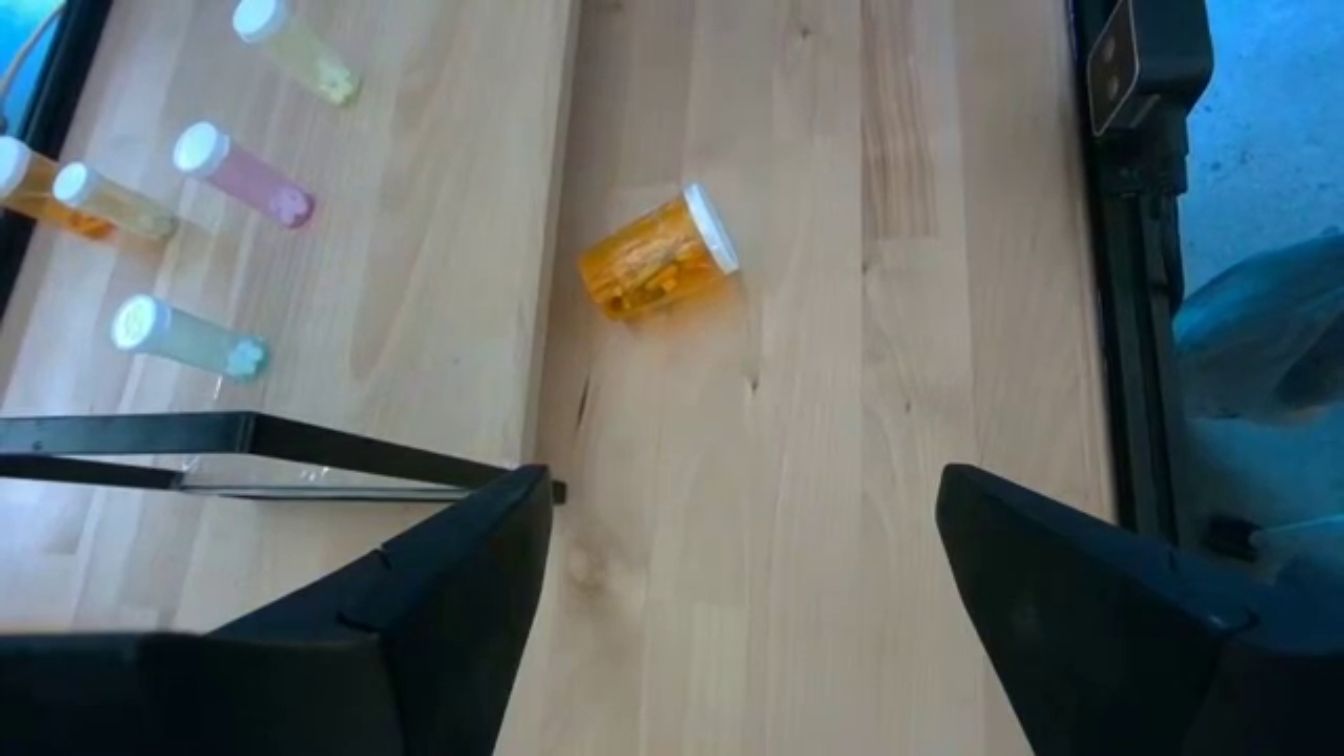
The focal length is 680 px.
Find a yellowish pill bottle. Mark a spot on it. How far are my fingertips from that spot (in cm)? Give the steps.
Where the fingertips would meet: pixel (740, 503), depth ~ 11.0 cm
Yellowish pill bottle: pixel (664, 259), depth ~ 31.4 cm
Ahead = object depth - fingertip depth = 31.4 - 11.0 = 20.4 cm
Right of the fingertips ~ -1.6 cm
Down from the fingertips ~ -7.7 cm
Total distance = sqrt(ahead**2 + right**2 + down**2) = sqrt(20.4**2 + (-1.6)**2 + (-7.7)**2) = 21.9 cm
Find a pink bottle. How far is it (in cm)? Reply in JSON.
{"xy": [213, 158], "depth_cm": 32.3}
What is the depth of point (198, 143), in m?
0.324
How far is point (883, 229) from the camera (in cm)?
32.7
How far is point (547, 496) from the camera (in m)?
0.106
